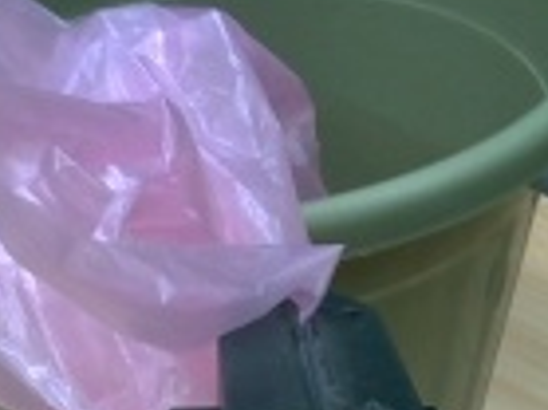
For this image, determine the depth of point (x=502, y=124). (in centimetres) The camera is 28.8 centimeters from point (x=502, y=124).
For this image, determine the depth of the bucket at pixel (x=455, y=45). (in centimetres) The camera is 30.5 centimeters from the bucket at pixel (x=455, y=45).
For this image, determine the depth of point (x=317, y=214). (in centimetres) The camera is 15.7 centimeters from point (x=317, y=214).
For this image, determine the depth of the bag at pixel (x=21, y=163). (in centimetres) The camera is 13.4 centimeters from the bag at pixel (x=21, y=163).
For this image, determine the depth of point (x=400, y=285). (in centimetres) The camera is 18.5 centimeters from point (x=400, y=285).
For this image, determine the depth of point (x=76, y=289). (in centimetres) The camera is 12.0 centimeters from point (x=76, y=289).
what's the real distance the bucket at pixel (x=455, y=45) to the bag at pixel (x=21, y=163)
(in centimetres) Straight line: 20.4 centimeters.
